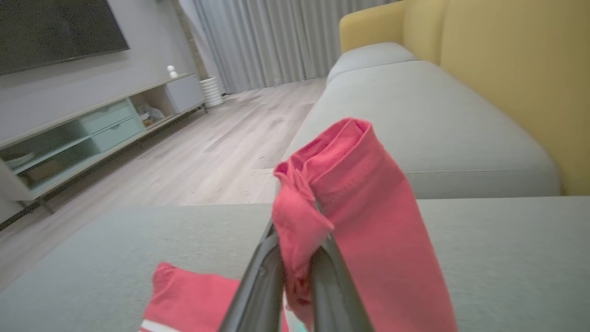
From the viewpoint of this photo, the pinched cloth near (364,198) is 10.5 centimeters away.
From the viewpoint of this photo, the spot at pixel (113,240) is 39.4 centimeters away.
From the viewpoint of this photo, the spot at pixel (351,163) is 10.7 centimeters away.
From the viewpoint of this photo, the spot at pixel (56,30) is 160.9 centimeters away.
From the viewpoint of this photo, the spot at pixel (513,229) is 24.0 centimeters away.
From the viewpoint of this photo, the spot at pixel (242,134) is 189.5 centimeters away.
